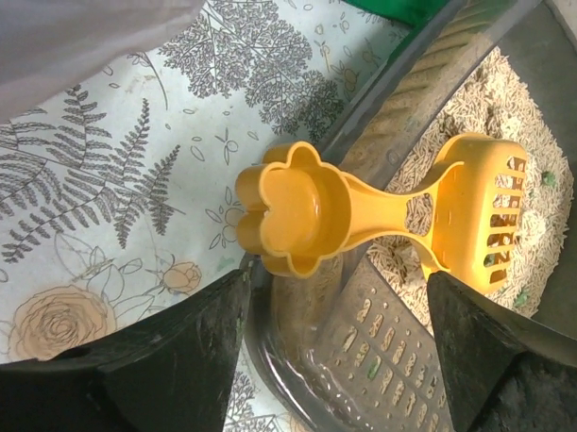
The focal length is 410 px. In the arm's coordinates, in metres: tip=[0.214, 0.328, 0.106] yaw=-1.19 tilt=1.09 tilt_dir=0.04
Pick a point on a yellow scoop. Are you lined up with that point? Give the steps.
Yellow scoop: at (317, 212)
Where the gripper would land if lowered vertically: (307, 280)
Gap right in the image: about -0.011 m (measured in the arm's xy plane; from this camera angle, the point appears right of the landing spot)
Gap up in the image: about 0.024 m
Image right, in the arm's axes = (cos(yaw), sin(yaw)) = (cos(-1.19), sin(-1.19)) = (0.372, -0.928)
Image up, in the arm's axes = (-sin(yaw), cos(yaw)) = (0.928, 0.372)
Move = gap right * image right + gap up * image up = -0.011 * (0.372, -0.928) + 0.024 * (0.928, 0.372) = (0.018, 0.019) m
New position = tip + move = (0.214, 0.328) + (0.018, 0.019) = (0.232, 0.347) m
Distance to move = sqrt(0.018^2 + 0.019^2) = 0.026 m
Lined up (within 0.02 m)? 0.026 >= 0.02, so no
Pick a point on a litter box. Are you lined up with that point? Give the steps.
Litter box: at (340, 344)
Where the gripper would land if lowered vertically: (307, 280)
Gap right in the image: about 0.019 m
Gap up in the image: about -0.028 m
Image right, in the arm's axes = (cos(yaw), sin(yaw)) = (cos(-1.19), sin(-1.19)) = (0.372, -0.928)
Image up, in the arm's axes = (-sin(yaw), cos(yaw)) = (0.928, 0.372)
Move = gap right * image right + gap up * image up = 0.019 * (0.372, -0.928) + (-0.028) * (0.928, 0.372) = (-0.019, -0.028) m
New position = tip + move = (0.214, 0.328) + (-0.019, -0.028) = (0.195, 0.300) m
Distance to move = sqrt((-0.019)^2 + (-0.028)^2) = 0.034 m
Lined up (within 0.02 m)? 0.034 >= 0.02, so no
